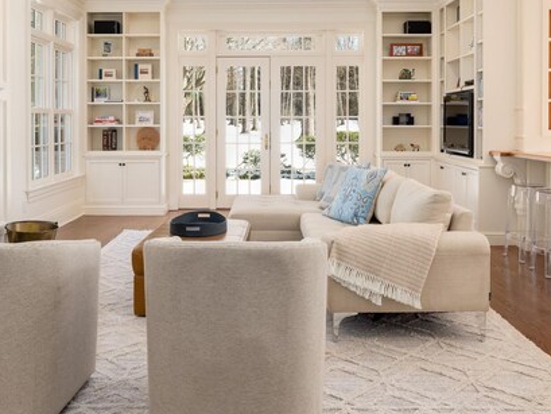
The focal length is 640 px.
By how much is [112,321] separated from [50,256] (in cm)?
162

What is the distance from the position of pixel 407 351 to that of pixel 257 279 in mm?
1407

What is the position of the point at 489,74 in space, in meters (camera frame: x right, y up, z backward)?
(2.10, 1.29, -6.25)

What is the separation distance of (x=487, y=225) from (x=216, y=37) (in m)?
4.32

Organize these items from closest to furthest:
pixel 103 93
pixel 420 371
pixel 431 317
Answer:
pixel 420 371
pixel 431 317
pixel 103 93

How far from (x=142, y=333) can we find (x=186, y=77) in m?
5.61

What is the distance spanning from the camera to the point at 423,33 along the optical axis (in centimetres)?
807

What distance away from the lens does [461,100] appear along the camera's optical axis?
6.95 m

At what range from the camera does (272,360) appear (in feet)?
7.05

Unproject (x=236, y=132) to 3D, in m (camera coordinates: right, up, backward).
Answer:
(-0.53, 1.00, -8.63)

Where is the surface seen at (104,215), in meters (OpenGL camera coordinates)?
(-2.19, -0.10, -8.20)

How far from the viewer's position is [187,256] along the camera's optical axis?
210cm

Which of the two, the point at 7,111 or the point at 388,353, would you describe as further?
the point at 7,111

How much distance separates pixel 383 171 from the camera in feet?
16.2

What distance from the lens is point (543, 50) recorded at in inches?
239

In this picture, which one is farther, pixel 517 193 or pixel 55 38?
pixel 55 38

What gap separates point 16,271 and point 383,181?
10.6 feet

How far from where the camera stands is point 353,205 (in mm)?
4813

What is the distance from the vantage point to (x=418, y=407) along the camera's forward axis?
101 inches

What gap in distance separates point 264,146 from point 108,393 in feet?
20.3

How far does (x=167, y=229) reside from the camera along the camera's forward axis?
4.75 metres

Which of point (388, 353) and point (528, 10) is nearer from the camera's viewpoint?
point (388, 353)

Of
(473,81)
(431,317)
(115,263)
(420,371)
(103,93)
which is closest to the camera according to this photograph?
(420,371)
